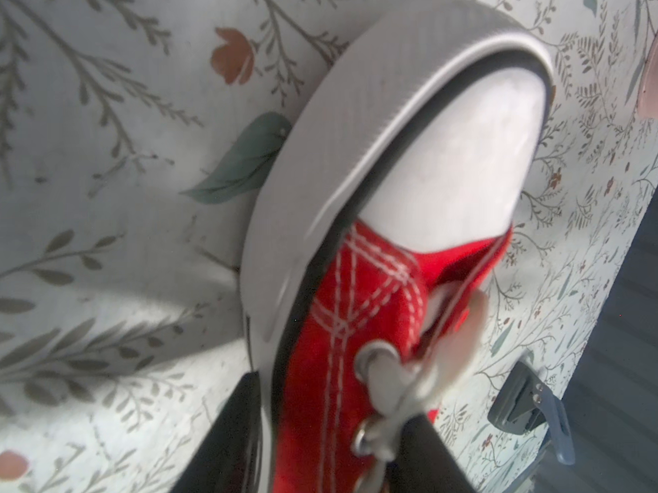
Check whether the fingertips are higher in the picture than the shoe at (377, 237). no
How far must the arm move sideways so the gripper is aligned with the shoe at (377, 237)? right 1.3 centimeters
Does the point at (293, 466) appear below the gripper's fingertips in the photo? yes
